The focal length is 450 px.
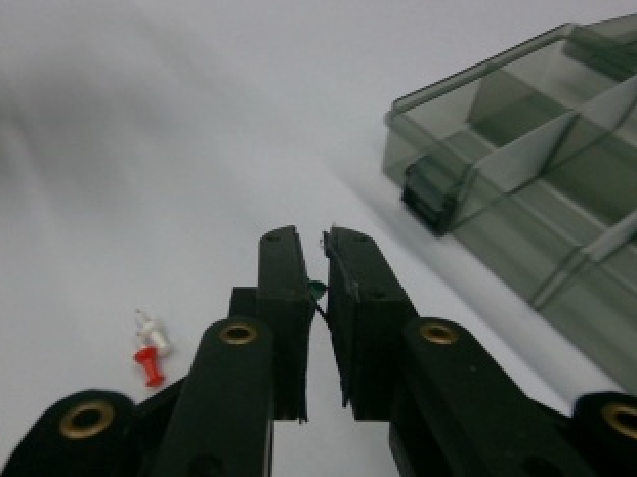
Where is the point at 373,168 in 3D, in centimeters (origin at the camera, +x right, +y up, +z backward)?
(2.8, 3.6, -23.6)

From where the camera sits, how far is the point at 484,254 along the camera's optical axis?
19.8 cm

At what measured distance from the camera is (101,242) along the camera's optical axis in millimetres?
199

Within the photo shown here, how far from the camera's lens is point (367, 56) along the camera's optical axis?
300 millimetres

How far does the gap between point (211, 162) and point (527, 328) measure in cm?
16.6

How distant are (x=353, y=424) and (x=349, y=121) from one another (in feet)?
0.54

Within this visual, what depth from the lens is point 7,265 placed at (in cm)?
18.9

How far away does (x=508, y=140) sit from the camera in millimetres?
238

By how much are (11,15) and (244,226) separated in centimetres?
28.7

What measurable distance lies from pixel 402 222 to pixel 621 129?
140 mm

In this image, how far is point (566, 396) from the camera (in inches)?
6.68

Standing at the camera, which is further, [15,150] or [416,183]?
[15,150]

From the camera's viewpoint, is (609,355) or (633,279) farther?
(633,279)

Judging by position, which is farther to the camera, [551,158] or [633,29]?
[633,29]

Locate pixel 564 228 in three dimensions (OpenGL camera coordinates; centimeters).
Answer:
(11.2, 0.5, -21.6)

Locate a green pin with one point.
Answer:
[316,291]

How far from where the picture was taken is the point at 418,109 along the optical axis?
214 mm

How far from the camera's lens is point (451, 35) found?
0.32 metres
